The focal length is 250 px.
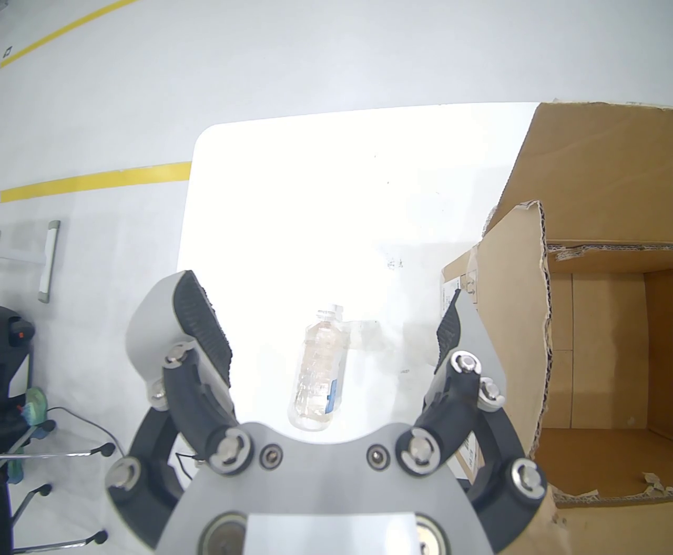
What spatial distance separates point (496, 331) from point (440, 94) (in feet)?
4.096

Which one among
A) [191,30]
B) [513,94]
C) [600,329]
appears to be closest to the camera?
[600,329]

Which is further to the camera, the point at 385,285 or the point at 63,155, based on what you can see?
the point at 63,155

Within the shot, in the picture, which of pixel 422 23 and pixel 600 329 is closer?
pixel 600 329

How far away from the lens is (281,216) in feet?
1.476

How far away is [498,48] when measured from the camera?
3.283ft

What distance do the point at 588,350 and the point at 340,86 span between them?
130.6 cm

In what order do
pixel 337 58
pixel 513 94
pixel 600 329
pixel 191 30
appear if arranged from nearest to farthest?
pixel 600 329 → pixel 513 94 → pixel 337 58 → pixel 191 30

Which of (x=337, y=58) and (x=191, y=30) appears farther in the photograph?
(x=191, y=30)

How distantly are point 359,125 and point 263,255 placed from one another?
28.9cm

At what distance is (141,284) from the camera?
3.988 ft

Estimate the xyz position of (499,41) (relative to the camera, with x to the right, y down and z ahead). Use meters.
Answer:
(0.760, -1.057, 1.003)

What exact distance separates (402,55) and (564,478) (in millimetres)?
1490

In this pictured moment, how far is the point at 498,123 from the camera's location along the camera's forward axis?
15.49 inches

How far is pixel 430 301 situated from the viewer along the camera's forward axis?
387 millimetres

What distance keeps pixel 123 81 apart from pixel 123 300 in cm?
133.2

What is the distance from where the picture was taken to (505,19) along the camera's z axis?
3.305 feet

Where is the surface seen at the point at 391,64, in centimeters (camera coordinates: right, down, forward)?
(29.1, -97.3, 108.6)

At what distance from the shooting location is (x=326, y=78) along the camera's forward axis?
3.738 feet

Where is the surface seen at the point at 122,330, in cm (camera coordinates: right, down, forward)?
(-102.2, 25.3, 120.2)

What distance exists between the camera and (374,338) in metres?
0.397

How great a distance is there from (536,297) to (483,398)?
0.075 m

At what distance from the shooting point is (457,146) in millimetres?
403
